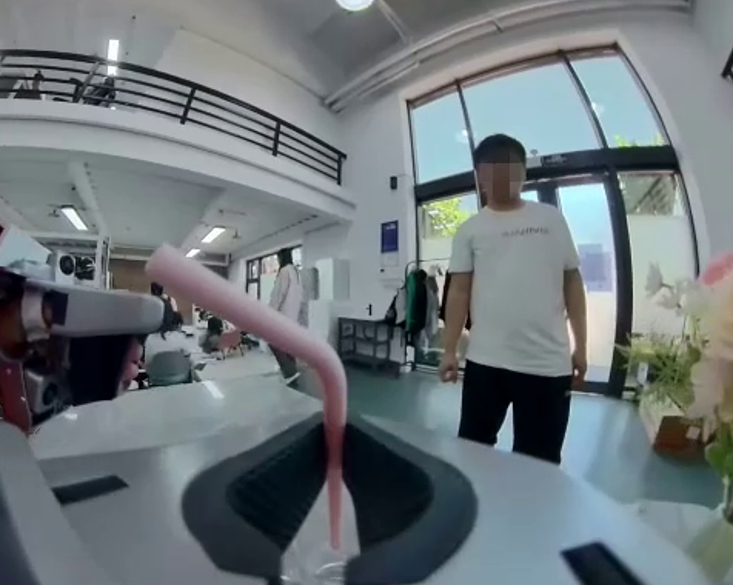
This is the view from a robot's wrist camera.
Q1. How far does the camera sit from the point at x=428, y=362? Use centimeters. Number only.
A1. 330.7

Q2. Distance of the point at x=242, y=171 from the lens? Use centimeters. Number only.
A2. 240.8

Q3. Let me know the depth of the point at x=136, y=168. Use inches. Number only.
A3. 64.4

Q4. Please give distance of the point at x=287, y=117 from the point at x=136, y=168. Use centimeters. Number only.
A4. 235.1

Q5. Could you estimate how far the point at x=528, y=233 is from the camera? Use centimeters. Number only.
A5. 73.0

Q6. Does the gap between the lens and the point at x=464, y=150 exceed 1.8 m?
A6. yes

